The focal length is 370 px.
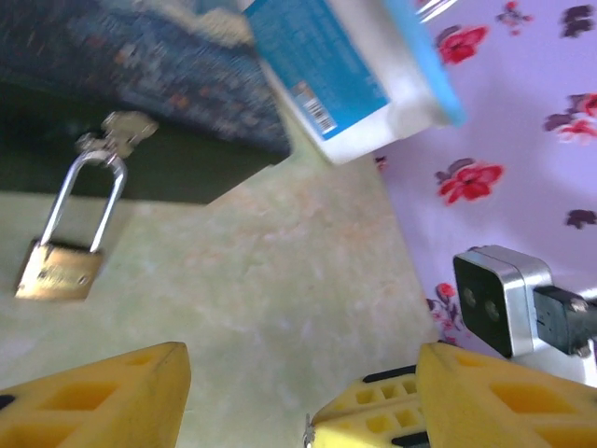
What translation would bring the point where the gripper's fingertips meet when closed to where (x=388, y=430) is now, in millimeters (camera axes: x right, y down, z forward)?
(37, 58, 59)

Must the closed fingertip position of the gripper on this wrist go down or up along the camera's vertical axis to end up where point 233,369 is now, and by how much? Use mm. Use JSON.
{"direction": "down", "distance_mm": 68}

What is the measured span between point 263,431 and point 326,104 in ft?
1.207

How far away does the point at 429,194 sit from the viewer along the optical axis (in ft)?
2.367

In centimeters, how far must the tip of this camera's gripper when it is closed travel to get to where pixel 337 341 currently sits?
28.1

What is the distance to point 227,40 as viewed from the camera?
240 millimetres

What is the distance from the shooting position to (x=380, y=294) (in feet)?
1.592

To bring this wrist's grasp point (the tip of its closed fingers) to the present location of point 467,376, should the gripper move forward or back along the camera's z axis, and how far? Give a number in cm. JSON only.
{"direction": "back", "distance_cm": 2.4}

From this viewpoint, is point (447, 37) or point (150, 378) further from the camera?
point (447, 37)

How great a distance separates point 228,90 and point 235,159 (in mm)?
41

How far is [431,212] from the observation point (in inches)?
28.18

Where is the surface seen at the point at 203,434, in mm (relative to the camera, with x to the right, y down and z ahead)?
(-55, 122, 210)

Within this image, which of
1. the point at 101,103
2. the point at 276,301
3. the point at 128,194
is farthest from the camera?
the point at 276,301

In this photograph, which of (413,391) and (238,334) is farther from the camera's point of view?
(238,334)

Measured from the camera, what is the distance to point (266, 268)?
318mm

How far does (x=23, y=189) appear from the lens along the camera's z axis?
0.181 meters

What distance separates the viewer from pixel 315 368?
317 millimetres

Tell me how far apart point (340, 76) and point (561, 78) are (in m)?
0.443

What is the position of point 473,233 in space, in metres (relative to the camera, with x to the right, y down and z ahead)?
(0.320, 0.018, 0.668)

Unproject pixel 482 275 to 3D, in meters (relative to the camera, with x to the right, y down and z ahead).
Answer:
(0.083, 0.023, 0.164)

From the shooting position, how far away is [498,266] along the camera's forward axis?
159 millimetres

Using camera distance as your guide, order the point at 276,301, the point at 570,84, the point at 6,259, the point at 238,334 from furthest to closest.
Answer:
the point at 570,84 → the point at 276,301 → the point at 238,334 → the point at 6,259

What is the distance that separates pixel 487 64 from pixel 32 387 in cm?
81.2

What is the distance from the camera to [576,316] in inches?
5.38

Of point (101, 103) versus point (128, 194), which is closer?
point (101, 103)

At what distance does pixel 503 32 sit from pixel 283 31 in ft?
1.620
